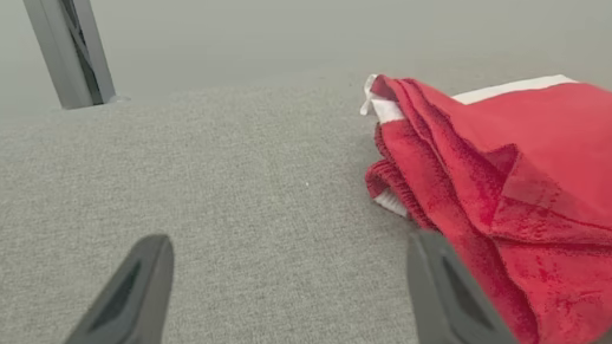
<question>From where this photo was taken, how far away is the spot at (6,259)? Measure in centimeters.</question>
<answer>approximately 25.9 centimeters</answer>
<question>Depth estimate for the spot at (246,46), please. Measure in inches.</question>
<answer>approximately 28.5 inches</answer>
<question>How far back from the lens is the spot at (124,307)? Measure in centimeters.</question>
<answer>approximately 8.4 centimeters</answer>
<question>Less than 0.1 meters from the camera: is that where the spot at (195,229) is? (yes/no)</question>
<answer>no</answer>
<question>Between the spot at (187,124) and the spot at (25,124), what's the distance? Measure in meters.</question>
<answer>approximately 0.128 meters</answer>
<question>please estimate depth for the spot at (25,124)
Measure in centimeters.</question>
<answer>approximately 41.2 centimeters</answer>
